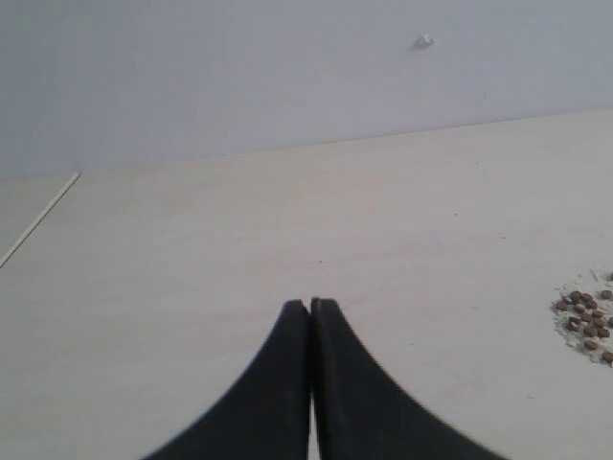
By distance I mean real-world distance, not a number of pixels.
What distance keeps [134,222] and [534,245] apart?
430 mm

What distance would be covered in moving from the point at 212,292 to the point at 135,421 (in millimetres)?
129

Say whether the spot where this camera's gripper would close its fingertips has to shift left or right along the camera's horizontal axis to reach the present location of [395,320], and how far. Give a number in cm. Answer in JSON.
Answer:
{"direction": "right", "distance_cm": 7.0}

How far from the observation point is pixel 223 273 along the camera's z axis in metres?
0.454

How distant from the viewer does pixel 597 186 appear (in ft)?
1.634

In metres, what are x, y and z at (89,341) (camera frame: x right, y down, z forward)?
(-0.181, 0.112, 0.399)

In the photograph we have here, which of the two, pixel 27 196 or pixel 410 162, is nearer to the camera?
pixel 410 162

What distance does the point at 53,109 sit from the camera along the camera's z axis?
64.2cm

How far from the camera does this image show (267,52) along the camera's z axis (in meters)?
0.610

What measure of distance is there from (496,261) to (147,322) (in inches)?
12.18

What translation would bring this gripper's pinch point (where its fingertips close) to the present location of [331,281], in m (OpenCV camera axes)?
(0.023, 0.033, 0.304)

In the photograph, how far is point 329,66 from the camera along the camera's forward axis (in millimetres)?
624

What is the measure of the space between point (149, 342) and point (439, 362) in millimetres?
228

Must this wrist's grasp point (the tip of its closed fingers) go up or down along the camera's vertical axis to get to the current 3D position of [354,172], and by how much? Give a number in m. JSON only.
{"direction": "up", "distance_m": 0.078}

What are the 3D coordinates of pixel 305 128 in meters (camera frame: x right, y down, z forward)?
(0.000, -0.114, 0.673)

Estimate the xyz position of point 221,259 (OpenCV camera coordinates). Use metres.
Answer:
(-0.084, 0.051, 0.474)

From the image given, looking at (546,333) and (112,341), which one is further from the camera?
(112,341)

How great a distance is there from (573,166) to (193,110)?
47.8 cm

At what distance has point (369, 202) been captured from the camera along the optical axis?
52.9 cm

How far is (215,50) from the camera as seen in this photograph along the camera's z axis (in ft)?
1.988

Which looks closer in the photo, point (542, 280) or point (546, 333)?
point (546, 333)

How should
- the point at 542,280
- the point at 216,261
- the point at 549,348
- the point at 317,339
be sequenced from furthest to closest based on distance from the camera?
the point at 216,261, the point at 542,280, the point at 549,348, the point at 317,339

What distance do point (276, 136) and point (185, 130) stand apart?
128 millimetres

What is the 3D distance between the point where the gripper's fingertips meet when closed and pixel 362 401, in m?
0.047

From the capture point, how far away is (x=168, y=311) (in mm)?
418

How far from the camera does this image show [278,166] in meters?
0.641

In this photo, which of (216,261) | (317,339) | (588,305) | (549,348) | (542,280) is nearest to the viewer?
(317,339)
